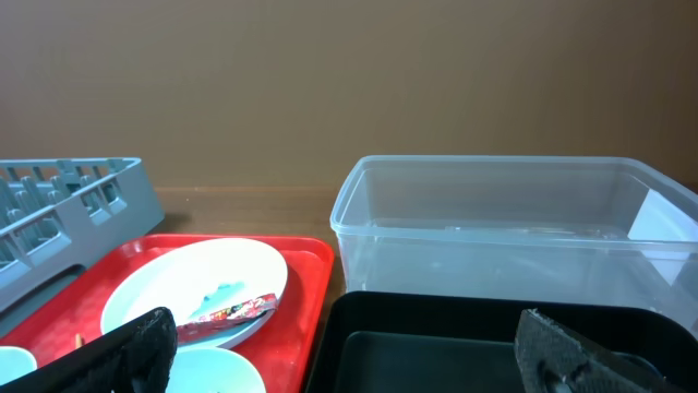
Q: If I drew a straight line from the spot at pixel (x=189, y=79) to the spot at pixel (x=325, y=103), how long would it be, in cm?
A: Straight line: 23.6cm.
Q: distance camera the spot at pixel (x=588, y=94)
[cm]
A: Approximately 52.5cm.
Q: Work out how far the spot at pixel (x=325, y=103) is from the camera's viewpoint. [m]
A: Approximately 0.585m.
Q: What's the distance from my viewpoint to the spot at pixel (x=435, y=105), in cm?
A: Around 56.3cm.
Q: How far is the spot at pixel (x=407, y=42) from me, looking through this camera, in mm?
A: Roughly 528mm from the viewpoint.
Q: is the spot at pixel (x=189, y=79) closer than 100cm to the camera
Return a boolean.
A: True
